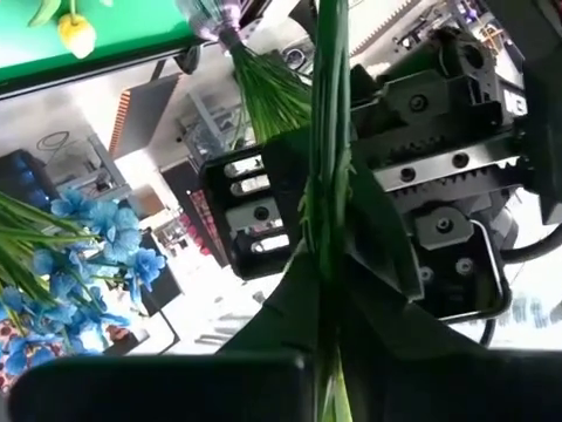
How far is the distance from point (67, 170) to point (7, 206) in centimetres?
338.8

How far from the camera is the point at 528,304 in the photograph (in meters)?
2.445

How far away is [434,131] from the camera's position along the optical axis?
157 mm

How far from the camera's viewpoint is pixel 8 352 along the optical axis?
0.749 feet

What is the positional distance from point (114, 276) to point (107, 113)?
2.801 metres

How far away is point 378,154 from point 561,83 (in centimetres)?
6.9

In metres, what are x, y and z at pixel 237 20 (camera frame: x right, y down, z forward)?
(-0.048, -0.206, 0.409)

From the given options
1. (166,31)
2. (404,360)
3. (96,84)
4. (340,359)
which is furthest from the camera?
(96,84)

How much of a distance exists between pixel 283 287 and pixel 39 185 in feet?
9.583

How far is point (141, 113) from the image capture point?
302.9 centimetres

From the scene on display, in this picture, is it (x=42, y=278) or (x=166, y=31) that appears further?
(x=166, y=31)

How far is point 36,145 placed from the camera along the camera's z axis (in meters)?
2.550

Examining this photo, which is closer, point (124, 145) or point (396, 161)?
point (396, 161)

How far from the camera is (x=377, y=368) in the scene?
0.212ft

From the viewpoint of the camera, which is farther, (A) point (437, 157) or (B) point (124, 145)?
(B) point (124, 145)

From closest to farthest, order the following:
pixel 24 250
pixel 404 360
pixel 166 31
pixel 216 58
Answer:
1. pixel 404 360
2. pixel 24 250
3. pixel 166 31
4. pixel 216 58

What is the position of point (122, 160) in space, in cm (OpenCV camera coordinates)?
(-161.2, -51.8, 383.0)

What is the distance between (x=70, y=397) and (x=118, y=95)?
113.16 inches

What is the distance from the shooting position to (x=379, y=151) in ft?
0.520

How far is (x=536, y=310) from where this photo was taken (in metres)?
2.373

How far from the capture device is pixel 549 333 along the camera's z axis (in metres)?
2.194

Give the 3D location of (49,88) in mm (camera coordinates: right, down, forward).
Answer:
(-301, -159, 486)
